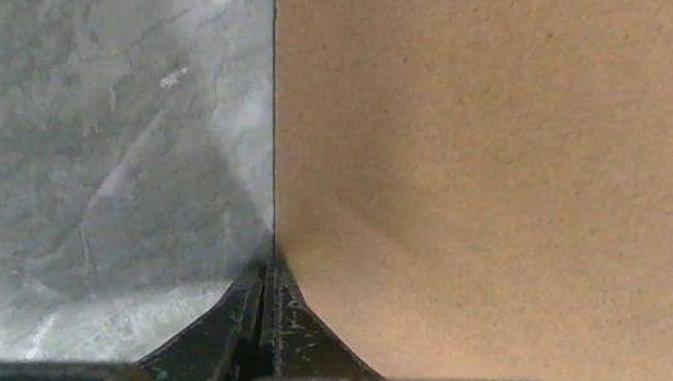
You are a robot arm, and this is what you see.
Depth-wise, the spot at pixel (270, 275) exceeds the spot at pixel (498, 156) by 43 mm.
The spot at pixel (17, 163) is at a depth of 88 mm.
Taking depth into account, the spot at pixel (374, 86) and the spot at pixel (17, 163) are 61 mm apart.
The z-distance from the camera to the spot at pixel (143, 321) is 130 mm.
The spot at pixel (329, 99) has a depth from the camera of 103 mm.
